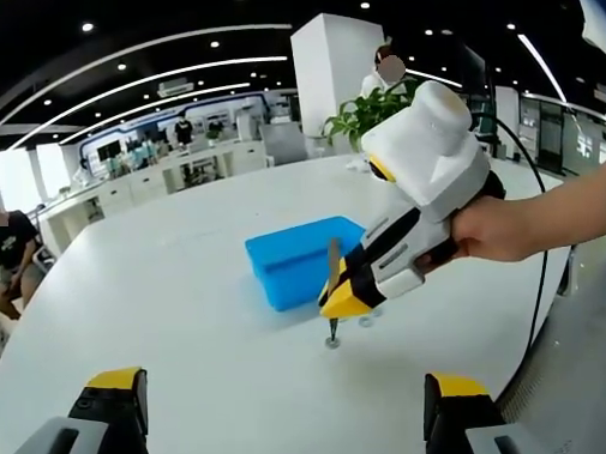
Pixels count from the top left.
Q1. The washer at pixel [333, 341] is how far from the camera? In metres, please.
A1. About 0.256 m.

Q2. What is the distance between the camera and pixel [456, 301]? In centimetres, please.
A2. About 28.3 cm.

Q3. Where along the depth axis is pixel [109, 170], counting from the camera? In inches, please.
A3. About 143.1 in.

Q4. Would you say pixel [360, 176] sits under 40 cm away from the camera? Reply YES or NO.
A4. NO.

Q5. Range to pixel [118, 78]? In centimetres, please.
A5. About 286.8 cm.

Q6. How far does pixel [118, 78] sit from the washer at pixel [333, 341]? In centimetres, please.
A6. About 486.7 cm.

